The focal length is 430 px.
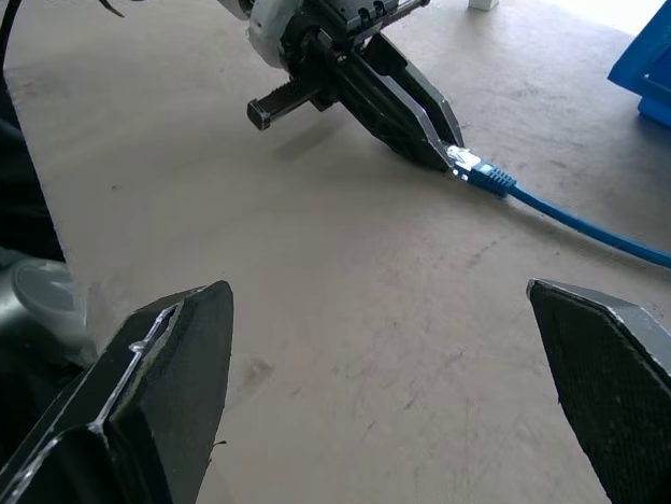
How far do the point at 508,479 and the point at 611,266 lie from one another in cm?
9.5

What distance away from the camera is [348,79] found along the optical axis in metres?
0.208

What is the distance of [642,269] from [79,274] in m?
0.243

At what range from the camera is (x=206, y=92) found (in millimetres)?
268

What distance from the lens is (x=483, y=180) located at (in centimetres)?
19.8

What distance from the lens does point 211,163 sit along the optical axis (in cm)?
22.7

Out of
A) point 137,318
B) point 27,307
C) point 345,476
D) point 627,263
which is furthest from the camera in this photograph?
point 27,307

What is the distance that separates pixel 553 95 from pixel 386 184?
11.4cm

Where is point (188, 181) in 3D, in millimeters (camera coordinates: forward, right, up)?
(220, -76, 37)

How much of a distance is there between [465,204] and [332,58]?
0.094 m

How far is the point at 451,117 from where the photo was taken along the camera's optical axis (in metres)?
0.215

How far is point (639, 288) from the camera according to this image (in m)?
0.162

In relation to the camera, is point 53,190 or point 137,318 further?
point 53,190

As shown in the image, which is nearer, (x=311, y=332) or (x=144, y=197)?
(x=311, y=332)

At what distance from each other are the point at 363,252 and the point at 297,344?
0.050m

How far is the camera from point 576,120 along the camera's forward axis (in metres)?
0.222

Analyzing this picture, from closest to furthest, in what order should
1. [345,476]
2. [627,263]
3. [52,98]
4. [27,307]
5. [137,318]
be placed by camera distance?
[137,318] < [345,476] < [627,263] < [27,307] < [52,98]

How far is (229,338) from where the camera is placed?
0.096 metres

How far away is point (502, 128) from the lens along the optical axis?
0.732 feet

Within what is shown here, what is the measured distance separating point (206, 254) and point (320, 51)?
111 millimetres

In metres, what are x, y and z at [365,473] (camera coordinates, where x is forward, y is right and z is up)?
(0.132, 0.009, -0.069)

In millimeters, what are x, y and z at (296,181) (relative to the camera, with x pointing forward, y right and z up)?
(214, -20, 35)

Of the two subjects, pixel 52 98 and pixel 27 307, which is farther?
pixel 52 98
